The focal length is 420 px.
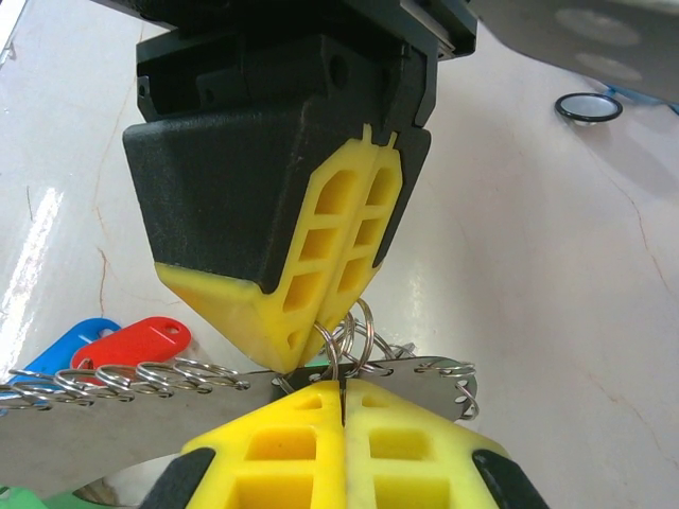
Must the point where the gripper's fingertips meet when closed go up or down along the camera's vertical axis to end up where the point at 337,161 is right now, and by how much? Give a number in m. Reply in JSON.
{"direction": "up", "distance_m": 0.051}

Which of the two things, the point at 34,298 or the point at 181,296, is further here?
the point at 34,298

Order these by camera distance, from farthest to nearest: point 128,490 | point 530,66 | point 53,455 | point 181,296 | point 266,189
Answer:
point 530,66 → point 128,490 → point 53,455 → point 181,296 → point 266,189

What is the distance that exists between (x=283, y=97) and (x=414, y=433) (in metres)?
0.064

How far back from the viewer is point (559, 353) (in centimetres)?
24.3

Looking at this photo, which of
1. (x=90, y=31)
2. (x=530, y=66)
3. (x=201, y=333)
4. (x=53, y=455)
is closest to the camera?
(x=53, y=455)

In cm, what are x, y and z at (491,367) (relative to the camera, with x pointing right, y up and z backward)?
(8.3, -6.1, -22.4)

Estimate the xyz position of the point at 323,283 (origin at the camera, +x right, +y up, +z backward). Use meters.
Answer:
(-0.003, -0.007, -0.097)

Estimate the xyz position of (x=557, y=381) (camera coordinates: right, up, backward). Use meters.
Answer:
(0.126, -0.072, -0.236)

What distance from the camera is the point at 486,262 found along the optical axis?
24.8 cm

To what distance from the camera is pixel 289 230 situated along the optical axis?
78 mm

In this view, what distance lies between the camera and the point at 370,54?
8.5 centimetres

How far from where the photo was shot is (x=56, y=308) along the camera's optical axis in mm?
167

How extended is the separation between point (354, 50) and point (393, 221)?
1.73 inches

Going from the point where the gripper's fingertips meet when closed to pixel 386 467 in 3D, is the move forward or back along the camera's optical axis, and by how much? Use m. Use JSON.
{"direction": "back", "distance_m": 0.035}

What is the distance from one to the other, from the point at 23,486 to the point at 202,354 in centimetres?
7.0

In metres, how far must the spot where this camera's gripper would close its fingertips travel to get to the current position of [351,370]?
0.019

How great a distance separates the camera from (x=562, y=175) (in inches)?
11.79

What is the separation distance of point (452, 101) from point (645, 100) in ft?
0.694

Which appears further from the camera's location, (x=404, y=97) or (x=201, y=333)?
(x=201, y=333)

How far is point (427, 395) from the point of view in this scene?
122 mm

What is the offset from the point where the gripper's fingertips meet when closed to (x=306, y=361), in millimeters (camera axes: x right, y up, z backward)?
(-10, 6, -15)

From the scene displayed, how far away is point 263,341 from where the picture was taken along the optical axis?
95mm

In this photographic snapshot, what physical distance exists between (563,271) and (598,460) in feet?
0.360

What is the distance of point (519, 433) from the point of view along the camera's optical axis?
216 millimetres

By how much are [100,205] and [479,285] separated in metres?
0.200
